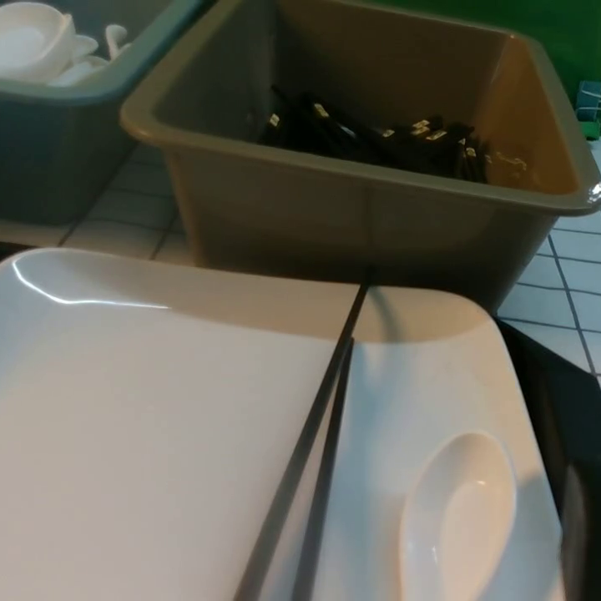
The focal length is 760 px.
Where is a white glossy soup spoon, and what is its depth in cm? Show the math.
Location: (457, 501)
Opposite edges: (402, 515), (514, 515)
Size in pixels = 514 - 402 = 112 px
True size: about 4.2 cm
Depth = focal length * true size / size in pixels = 760 * 4.2 / 112 = 28.5 cm
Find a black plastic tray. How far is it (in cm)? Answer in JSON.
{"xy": [562, 392], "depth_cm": 33.5}
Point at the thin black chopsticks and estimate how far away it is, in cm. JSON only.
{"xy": [316, 416], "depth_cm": 32.1}
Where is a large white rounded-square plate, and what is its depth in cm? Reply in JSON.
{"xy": [112, 417], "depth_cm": 30.6}
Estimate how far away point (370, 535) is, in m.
0.280
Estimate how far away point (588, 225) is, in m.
0.540
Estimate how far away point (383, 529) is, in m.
0.284
